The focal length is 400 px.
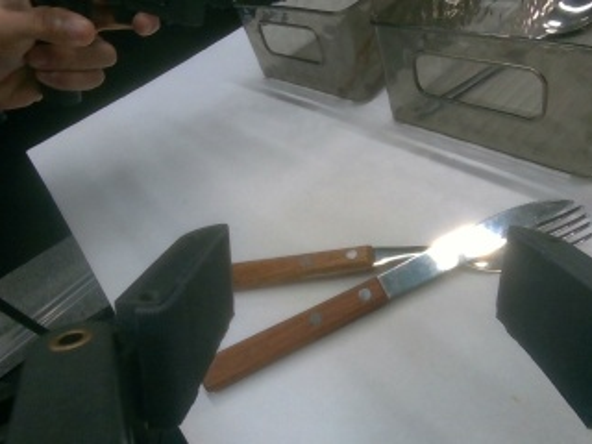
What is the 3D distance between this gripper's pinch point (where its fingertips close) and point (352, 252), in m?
0.10

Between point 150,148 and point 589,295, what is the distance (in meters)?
0.39

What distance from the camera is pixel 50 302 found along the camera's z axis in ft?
4.22

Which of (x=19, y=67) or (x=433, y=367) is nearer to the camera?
(x=433, y=367)

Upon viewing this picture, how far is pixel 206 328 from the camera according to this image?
0.270 feet

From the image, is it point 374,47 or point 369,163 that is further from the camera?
point 374,47

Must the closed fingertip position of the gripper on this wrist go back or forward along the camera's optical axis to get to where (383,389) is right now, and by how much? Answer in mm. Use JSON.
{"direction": "forward", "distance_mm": 63}

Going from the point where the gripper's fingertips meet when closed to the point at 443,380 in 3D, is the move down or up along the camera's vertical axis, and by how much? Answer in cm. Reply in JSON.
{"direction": "down", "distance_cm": 6.2}

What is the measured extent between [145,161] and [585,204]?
347 mm

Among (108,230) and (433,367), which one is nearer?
(433,367)

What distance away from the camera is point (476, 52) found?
208mm

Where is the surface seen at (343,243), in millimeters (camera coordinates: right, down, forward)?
(29, 13, 238)

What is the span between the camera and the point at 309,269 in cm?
21.9

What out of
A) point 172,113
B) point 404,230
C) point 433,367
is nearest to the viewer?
point 433,367

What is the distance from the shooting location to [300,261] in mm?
223

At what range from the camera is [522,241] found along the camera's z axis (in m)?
0.09

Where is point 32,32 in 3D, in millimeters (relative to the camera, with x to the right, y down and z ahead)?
(-156, -113, 251)

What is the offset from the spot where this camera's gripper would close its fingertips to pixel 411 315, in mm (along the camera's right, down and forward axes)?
(39, 39, 82)

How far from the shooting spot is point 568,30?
0.30m

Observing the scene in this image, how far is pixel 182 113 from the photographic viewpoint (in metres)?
0.43

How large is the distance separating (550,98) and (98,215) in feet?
1.09

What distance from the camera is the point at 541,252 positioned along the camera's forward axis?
8.0 cm

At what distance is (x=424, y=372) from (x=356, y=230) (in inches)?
3.74

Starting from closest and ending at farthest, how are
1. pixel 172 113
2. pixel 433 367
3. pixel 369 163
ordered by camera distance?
pixel 433 367 → pixel 369 163 → pixel 172 113

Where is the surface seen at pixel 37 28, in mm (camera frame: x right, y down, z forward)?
(-151, -114, 248)

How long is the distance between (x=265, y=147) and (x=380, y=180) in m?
0.11

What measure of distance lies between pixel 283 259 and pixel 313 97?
0.19 meters
